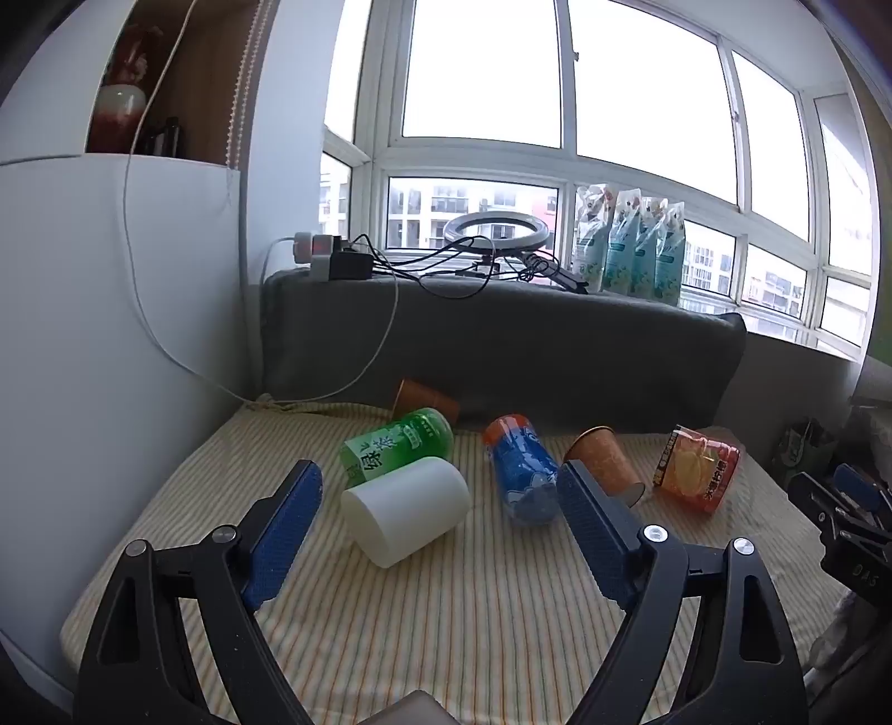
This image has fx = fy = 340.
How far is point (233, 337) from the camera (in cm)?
49.7
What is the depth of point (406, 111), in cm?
100.1
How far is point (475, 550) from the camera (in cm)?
28.3
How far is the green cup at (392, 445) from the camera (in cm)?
37.0
